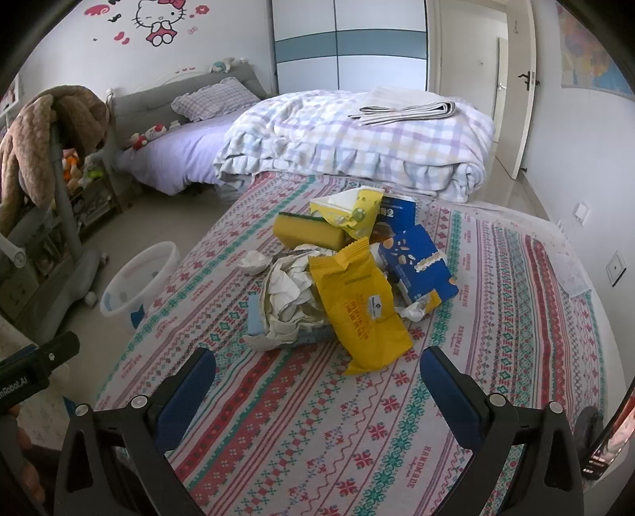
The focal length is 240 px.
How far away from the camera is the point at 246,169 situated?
0.568 metres

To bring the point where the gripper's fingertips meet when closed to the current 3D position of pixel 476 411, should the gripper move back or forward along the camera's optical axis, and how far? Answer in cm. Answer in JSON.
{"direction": "back", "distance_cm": 7.0}

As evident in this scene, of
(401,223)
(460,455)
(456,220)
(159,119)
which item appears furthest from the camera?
(159,119)

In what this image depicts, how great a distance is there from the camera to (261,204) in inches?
17.60

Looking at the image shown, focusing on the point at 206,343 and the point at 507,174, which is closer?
the point at 206,343

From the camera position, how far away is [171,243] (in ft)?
1.234

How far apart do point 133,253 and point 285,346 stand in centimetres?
107.8

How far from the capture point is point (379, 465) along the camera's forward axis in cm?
15.3

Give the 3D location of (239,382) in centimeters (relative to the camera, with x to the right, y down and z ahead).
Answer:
(-7.7, 9.9, 21.2)

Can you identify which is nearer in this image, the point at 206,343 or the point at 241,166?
the point at 206,343

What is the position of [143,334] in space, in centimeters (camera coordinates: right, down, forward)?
(-22.1, 7.0, 24.5)

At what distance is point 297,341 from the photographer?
22.4 centimetres

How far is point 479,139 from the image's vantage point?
0.328 metres

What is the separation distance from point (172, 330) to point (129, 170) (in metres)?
1.470

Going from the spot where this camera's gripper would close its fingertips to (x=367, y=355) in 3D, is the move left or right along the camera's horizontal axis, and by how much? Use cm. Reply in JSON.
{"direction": "right", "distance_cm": 4.0}

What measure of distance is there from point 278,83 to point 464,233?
9.560ft

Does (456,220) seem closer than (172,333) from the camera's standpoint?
No

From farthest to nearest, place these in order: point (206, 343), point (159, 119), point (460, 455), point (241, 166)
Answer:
point (159, 119), point (241, 166), point (206, 343), point (460, 455)

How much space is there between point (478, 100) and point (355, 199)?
3.795m

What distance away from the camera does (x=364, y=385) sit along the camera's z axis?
208 millimetres

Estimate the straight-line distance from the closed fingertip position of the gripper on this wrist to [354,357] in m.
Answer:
0.078

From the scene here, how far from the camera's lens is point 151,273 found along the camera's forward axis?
1.393 feet

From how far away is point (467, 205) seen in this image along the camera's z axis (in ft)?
1.335

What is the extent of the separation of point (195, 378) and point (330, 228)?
0.759ft

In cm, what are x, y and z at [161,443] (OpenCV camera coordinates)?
(-5.1, 5.3, 5.3)

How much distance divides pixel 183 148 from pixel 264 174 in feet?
1.831

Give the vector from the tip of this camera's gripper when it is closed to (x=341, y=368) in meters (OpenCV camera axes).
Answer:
(0.020, 0.048, 0.091)
